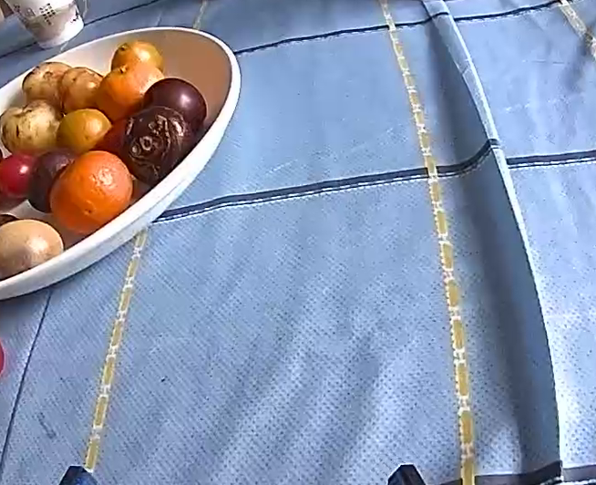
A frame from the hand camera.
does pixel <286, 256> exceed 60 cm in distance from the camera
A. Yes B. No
B.
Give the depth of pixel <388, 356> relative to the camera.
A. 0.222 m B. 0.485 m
A.
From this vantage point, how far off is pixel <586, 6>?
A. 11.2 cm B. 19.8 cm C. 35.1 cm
C.
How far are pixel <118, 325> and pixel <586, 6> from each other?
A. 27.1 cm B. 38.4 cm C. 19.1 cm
B.
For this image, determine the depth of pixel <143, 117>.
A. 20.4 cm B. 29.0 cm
B.
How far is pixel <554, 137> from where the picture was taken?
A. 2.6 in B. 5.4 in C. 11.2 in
C.
